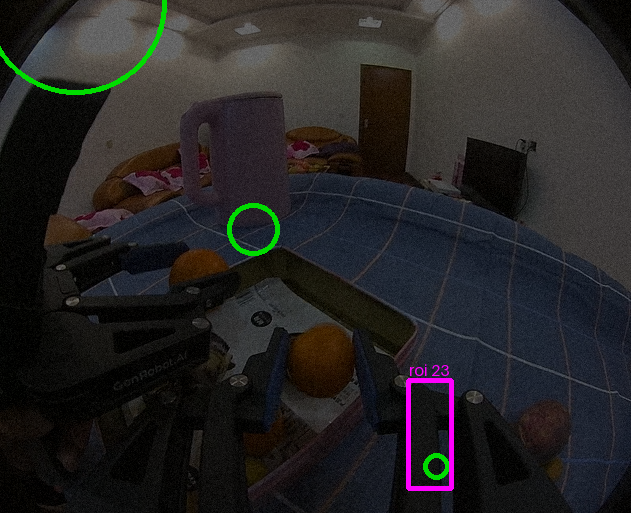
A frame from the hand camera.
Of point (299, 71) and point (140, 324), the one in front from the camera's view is point (140, 324).
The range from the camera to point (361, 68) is 295 cm.
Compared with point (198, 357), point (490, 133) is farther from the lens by 129 cm.
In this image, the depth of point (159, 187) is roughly 178 cm.
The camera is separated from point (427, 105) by 265 cm.
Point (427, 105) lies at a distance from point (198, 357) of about 392 cm.
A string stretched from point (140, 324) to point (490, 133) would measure 229 cm.
